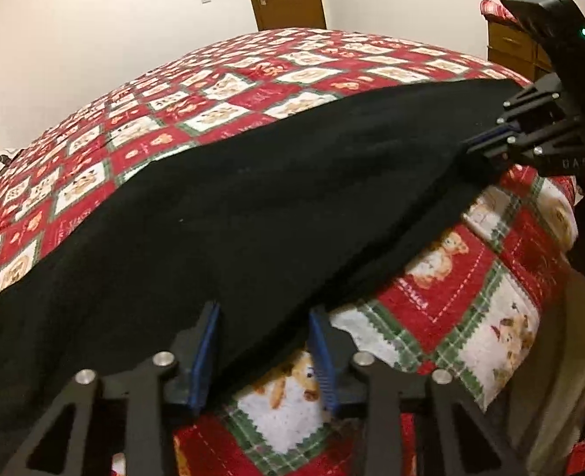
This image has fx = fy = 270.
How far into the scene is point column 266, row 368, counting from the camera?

Roughly 10.9 cm from the viewpoint.

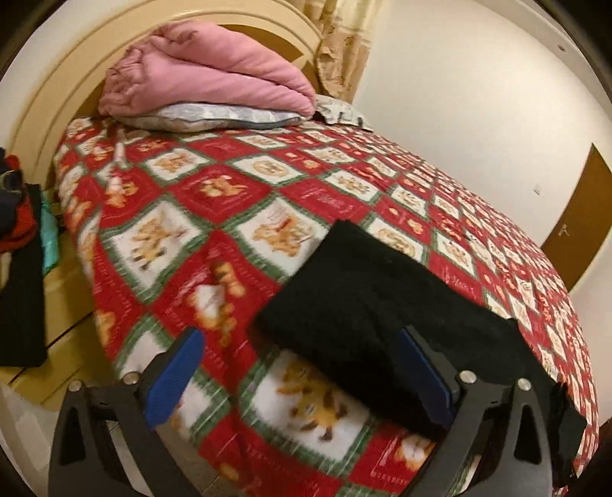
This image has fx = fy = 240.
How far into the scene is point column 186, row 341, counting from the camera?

Roughly 9.3 cm from the viewpoint.

